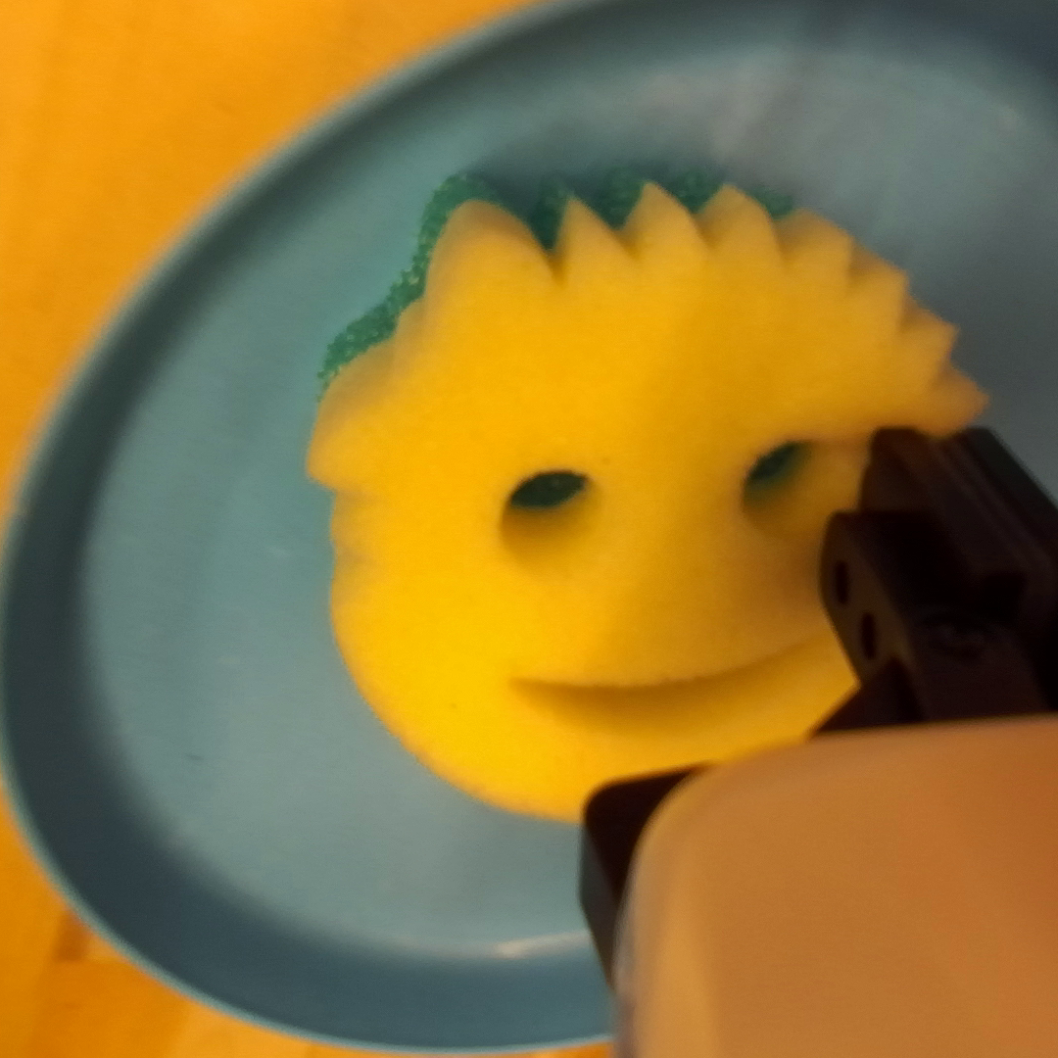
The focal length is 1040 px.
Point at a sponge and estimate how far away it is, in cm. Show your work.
Pixel: (648, 570)
Endpoints: (474, 796), (745, 193)
Span in pixels = √((745 - 474)² + (796 - 193)²) = 661 px
Real span ≈ 10.1 cm
Distance from the camera = focal length × real span / span in pixels = 1040 × 10.1 / 661 = 15.9 cm
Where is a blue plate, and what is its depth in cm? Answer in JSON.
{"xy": [166, 667], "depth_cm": 19.4}
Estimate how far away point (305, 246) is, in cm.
15.7
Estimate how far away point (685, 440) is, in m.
0.146
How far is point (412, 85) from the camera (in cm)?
13.8
